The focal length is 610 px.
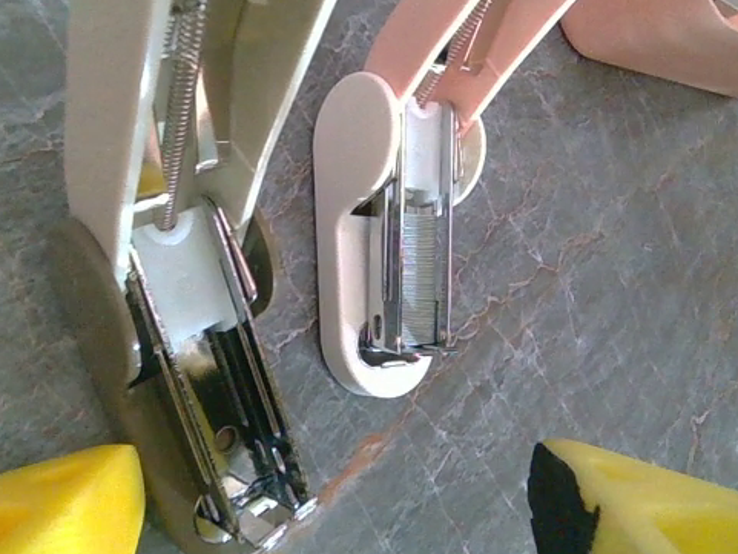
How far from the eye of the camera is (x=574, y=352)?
0.189m

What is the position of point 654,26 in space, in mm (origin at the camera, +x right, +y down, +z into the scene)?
(84, -73, 179)

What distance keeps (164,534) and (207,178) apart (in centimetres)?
6.4

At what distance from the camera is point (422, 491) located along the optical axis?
145 mm

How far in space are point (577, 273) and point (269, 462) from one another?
127mm

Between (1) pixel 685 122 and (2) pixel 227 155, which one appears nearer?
(2) pixel 227 155

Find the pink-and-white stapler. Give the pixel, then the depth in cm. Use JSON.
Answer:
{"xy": [381, 234], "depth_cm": 12.2}

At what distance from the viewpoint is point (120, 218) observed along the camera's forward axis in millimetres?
70

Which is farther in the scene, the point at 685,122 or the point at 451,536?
the point at 685,122

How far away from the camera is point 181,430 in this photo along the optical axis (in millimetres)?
92

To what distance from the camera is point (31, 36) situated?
95mm

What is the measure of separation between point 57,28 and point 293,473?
86mm

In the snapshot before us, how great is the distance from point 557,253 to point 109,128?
0.500 feet

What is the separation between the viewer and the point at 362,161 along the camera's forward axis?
0.117m

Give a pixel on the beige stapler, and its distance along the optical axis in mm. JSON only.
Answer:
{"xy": [204, 342], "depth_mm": 94}

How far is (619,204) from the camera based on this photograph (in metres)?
0.213

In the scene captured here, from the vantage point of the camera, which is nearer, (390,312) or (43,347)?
(43,347)

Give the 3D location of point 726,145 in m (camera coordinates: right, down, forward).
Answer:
(0.161, -0.060, 0.279)

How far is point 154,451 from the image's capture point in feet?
0.310
